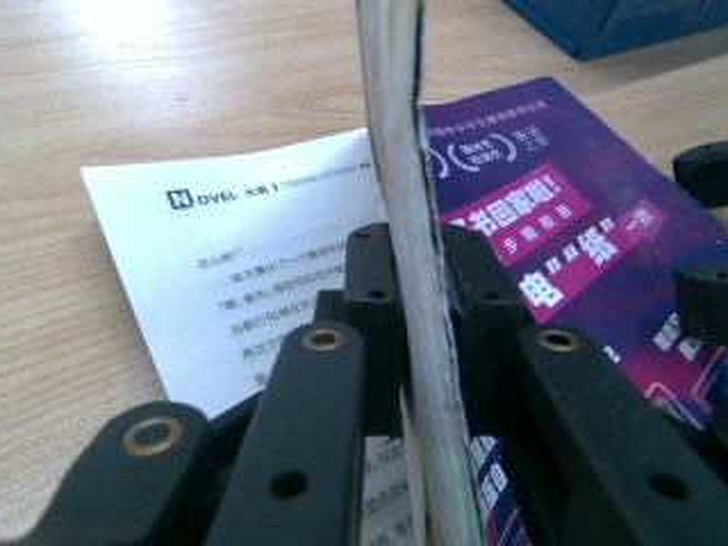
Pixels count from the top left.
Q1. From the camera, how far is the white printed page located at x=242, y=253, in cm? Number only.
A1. 14.3

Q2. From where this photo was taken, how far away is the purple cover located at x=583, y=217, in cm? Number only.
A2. 16.1

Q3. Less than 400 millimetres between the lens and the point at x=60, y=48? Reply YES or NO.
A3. YES

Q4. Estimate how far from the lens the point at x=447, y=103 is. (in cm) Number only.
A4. 18.6

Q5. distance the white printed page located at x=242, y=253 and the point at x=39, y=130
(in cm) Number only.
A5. 8.0

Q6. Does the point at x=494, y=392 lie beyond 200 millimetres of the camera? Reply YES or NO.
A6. NO

